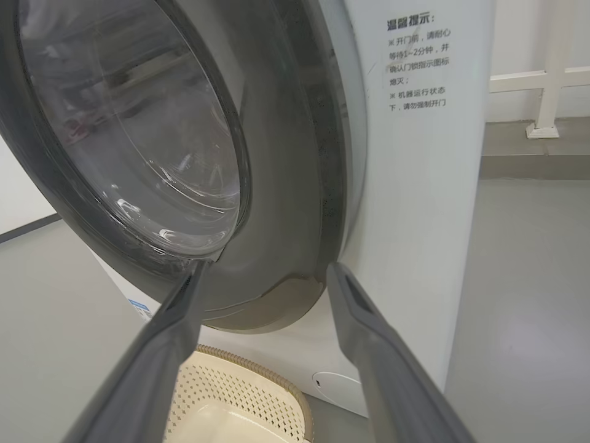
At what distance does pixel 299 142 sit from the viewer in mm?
163

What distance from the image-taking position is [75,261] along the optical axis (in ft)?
3.27

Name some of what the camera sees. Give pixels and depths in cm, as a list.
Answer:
- printed notice [415, 65]: 16.3 cm

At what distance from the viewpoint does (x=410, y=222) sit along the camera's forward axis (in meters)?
0.22

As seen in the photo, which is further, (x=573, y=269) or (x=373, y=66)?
(x=573, y=269)

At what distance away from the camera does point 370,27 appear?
162 millimetres

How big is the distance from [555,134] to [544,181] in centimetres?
12.9

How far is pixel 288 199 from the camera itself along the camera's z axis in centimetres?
19.1

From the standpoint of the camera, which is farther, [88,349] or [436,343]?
[88,349]

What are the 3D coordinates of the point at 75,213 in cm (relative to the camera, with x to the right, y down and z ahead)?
(-31.5, -1.1, 39.4)

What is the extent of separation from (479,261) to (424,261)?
1.711ft

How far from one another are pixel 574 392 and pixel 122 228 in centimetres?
66.1

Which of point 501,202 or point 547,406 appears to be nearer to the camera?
point 547,406

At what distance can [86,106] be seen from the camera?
13.29 inches

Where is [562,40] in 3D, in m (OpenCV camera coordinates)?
(0.634, -0.430, 0.742)

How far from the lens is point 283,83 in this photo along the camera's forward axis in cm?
14.8

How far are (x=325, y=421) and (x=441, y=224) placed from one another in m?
0.39

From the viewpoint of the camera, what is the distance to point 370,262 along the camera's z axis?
254 mm
